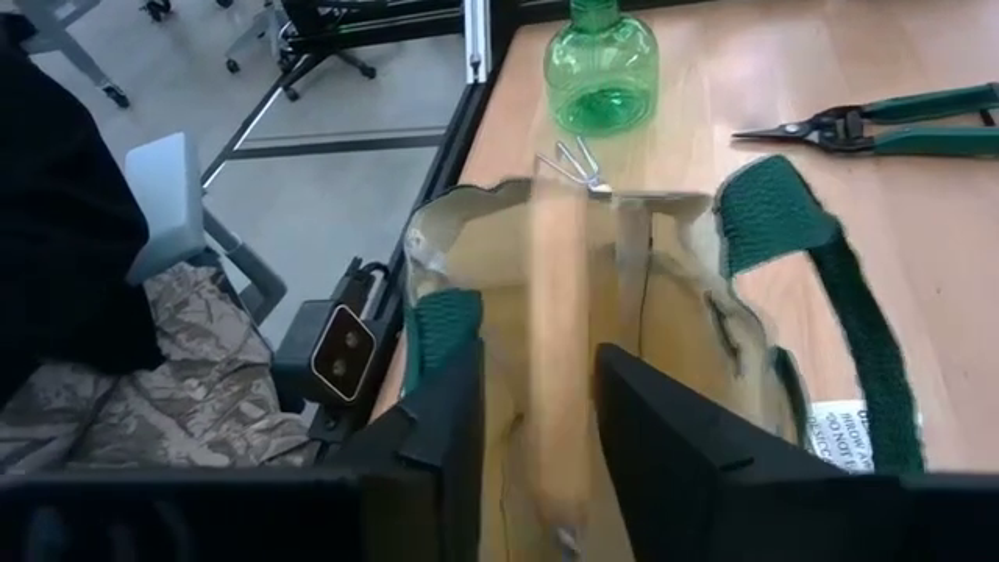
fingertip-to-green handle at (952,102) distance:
371 millimetres.
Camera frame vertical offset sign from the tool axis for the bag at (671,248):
Up.
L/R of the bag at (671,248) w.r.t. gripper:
Right.
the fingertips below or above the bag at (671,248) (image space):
Below.
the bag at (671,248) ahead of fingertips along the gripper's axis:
38 millimetres.
